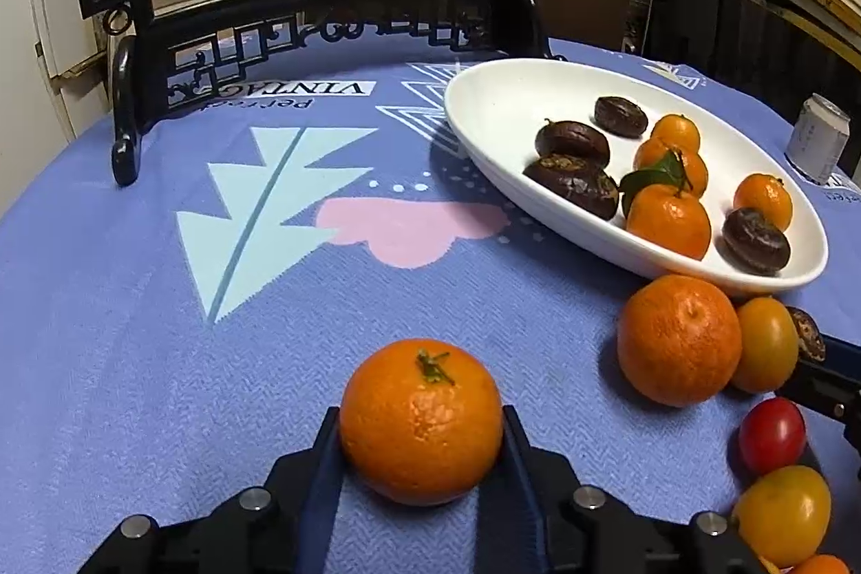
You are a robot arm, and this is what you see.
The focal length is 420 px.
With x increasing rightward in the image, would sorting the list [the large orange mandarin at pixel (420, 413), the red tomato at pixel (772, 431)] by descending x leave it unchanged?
No.
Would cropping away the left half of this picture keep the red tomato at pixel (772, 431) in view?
Yes.
